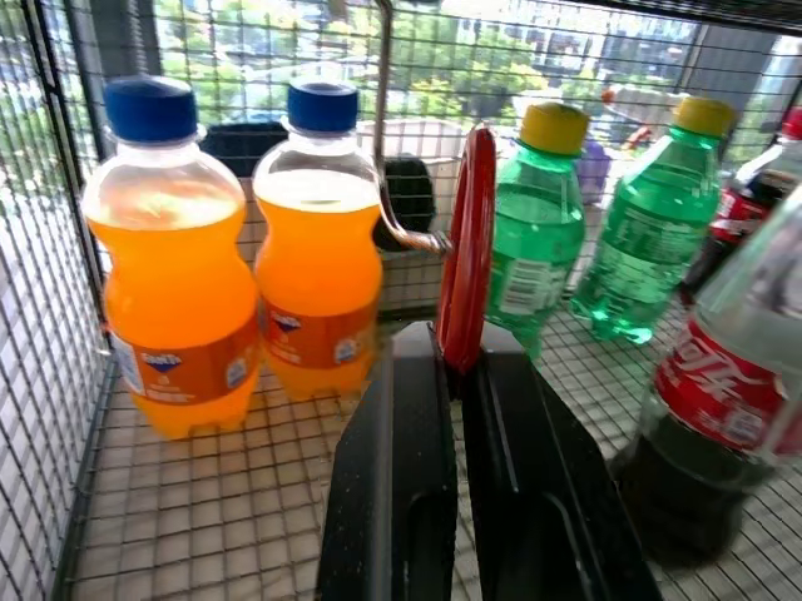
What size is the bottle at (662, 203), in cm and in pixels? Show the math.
Physical span ≈ 17.7 cm
Edge pixels: (602, 338), (709, 101)
Apparent span = √((709 - 602)² + (338 - 101)²) = 260 px
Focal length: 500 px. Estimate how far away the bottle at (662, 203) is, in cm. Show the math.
Depth = focal length · physical span / apparent span = 500 · 17.7 / 260 = 34.0 cm
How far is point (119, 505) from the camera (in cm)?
23.0
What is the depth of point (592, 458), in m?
0.064
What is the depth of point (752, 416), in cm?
17.8
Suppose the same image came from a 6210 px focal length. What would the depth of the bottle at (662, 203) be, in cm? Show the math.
Depth = focal length · physical span / apparent span = 6210 · 17.7 / 260 = 422.8 cm
